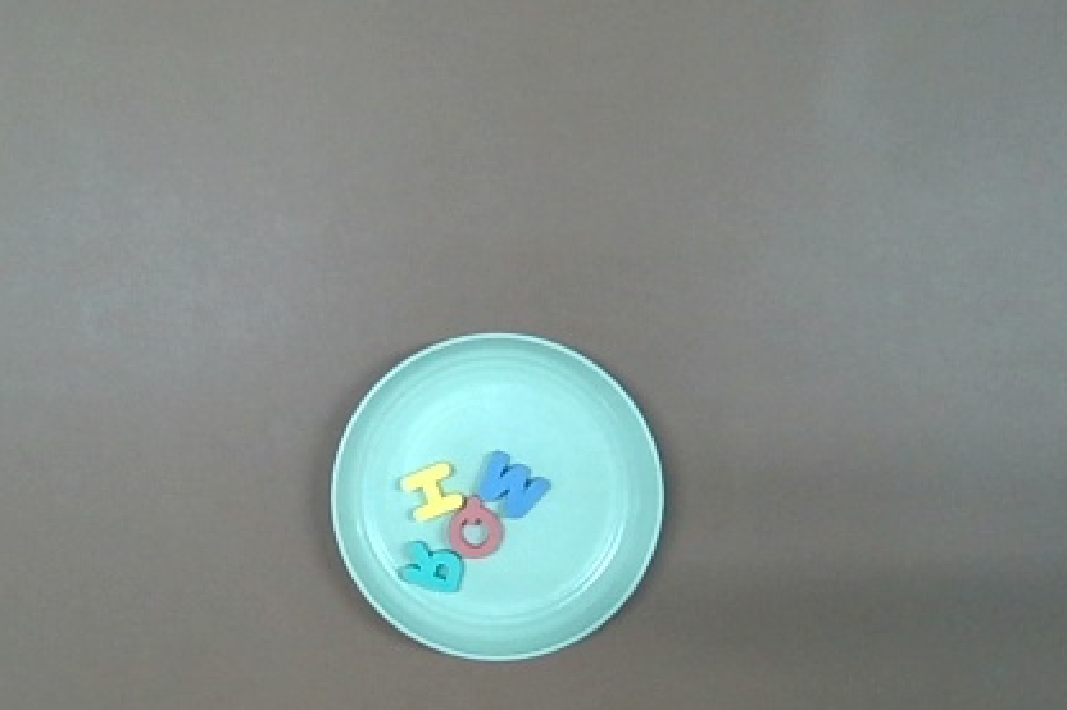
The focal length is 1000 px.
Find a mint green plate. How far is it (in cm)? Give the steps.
Location: (473, 396)
Edges: (332, 497), (663, 497)
Size in pixels = 663 - 332 = 331 px
Actual size ≈ 20.0 cm
Distance = focal length * actual size / size in pixels = 1000 * 20.0 / 331 = 60.4 cm
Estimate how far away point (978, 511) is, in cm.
61.3
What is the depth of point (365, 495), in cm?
61.8
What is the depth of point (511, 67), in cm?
60.4
